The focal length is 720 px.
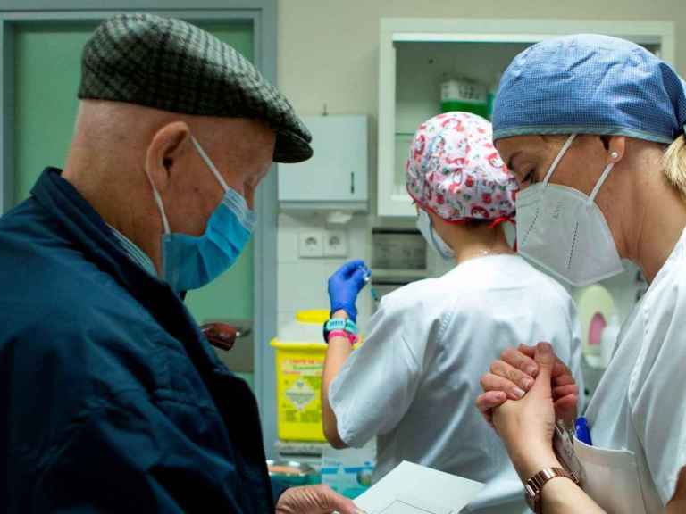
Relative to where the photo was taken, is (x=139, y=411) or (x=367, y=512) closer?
(x=139, y=411)

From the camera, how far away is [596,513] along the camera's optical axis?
2.78 feet

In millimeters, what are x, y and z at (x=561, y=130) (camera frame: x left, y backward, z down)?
(-297, -967, -172)

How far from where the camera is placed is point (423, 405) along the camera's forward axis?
4.43 feet

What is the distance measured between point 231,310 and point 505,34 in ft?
4.64

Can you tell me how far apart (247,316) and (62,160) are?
3.05 ft

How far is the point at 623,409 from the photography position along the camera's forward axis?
87 centimetres

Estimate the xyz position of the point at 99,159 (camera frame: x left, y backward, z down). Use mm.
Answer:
(259, -789, -104)

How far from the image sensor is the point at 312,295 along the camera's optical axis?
2615 mm

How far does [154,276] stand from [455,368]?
0.71 meters

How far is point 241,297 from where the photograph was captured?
2792 mm

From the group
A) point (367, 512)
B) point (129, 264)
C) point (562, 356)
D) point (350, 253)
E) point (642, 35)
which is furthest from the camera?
point (350, 253)

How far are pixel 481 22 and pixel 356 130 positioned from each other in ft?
1.80

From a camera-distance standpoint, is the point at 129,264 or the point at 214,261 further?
the point at 214,261

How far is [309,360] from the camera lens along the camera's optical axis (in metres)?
2.25

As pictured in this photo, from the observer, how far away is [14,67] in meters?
2.82

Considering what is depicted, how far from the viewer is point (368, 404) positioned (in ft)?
4.32

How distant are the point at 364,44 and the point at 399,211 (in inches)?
27.3

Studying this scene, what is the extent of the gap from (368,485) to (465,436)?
0.90 metres

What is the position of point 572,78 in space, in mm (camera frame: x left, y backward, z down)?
(-309, -958, -240)

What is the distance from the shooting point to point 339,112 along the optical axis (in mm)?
2583

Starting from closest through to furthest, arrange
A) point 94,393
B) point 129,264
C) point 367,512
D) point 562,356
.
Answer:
point 94,393, point 129,264, point 367,512, point 562,356

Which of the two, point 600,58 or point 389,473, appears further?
point 389,473
